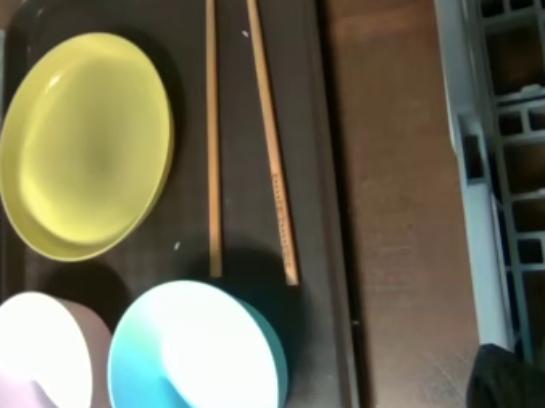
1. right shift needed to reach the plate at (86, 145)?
Nope
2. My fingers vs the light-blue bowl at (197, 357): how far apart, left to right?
I'd say 0.4cm to the left.
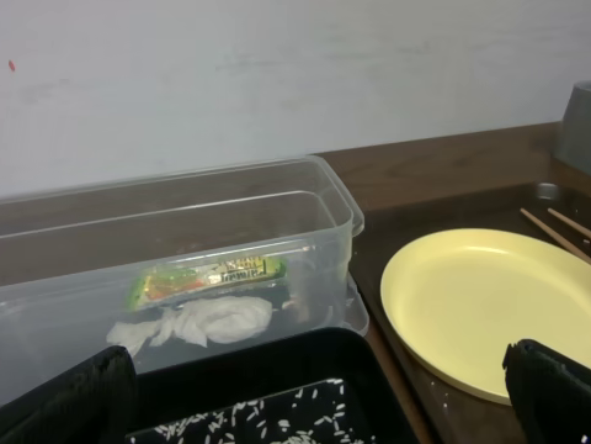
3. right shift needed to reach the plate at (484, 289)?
Yep
